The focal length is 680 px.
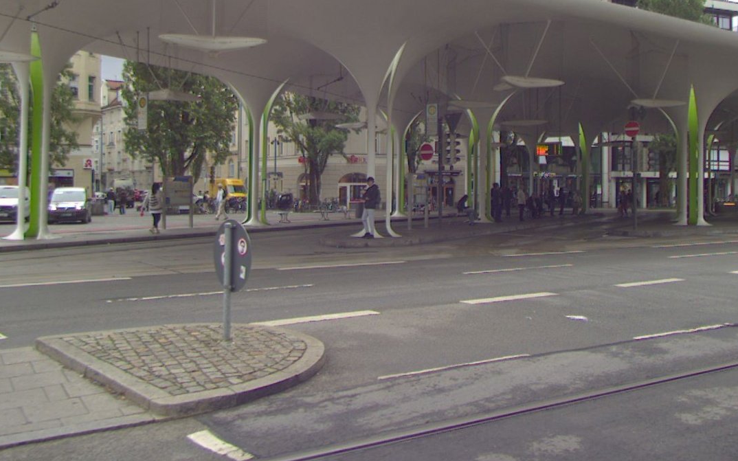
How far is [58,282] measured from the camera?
32.5 feet

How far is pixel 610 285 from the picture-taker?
31.4ft

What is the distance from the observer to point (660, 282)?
1000 centimetres

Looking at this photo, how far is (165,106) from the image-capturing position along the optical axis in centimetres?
4663

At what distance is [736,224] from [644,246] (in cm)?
1436

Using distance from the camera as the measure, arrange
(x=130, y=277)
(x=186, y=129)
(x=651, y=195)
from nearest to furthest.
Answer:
(x=130, y=277)
(x=186, y=129)
(x=651, y=195)

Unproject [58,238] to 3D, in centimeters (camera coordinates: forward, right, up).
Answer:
(1817, -841, -21)

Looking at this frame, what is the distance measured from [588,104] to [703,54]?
54.3ft

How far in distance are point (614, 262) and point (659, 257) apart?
1919 millimetres

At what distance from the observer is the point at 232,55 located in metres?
26.4

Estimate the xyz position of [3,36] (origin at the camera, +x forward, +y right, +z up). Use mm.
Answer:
(19171, -10721, 5467)

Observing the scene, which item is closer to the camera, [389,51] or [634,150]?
[389,51]

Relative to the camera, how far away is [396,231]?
65.8ft

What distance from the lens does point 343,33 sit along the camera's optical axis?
64.5ft

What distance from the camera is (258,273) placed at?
11.2m

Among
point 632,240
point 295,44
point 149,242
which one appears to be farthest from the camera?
point 295,44

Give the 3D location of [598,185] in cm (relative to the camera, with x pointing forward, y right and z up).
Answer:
(7045, 2375, 449)

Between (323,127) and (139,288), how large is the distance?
166ft

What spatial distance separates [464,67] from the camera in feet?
95.0

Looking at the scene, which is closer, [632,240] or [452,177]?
[632,240]

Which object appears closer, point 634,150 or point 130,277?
point 130,277

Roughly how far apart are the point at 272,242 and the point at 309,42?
32.7 ft

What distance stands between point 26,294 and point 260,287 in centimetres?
309
